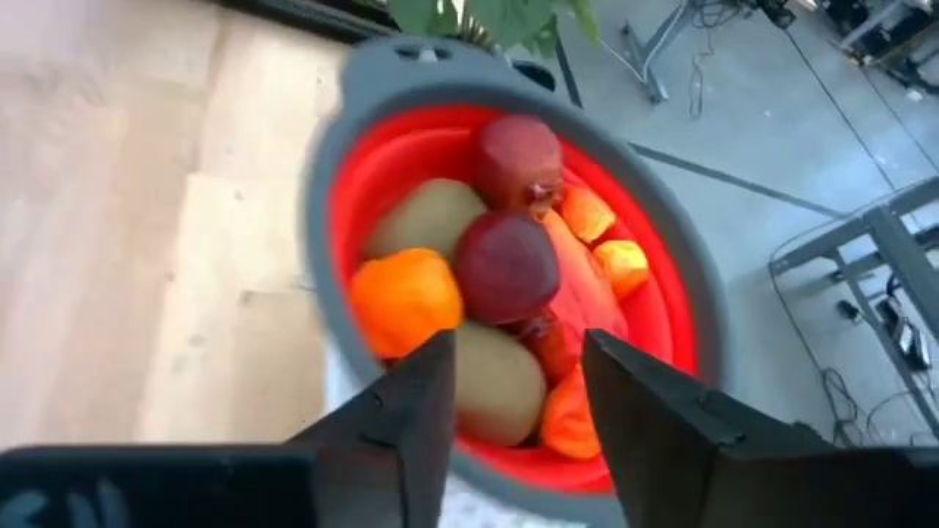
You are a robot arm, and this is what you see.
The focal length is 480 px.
Question: Jaw opening for the fruit near (508, 264), in millimeters?
Answer: 41 millimetres

Question: What's the range from the camera to the fruit near (508, 264), in millimeters?
Answer: 182 millimetres

Question: Say how far the fruit near (508, 264) is from the bowl near (366, 88). [millimeters]
Answer: 88 millimetres

Question: Estimate the distance from the camera to the bowl near (366, 88). [millimeters]
Answer: 183 millimetres

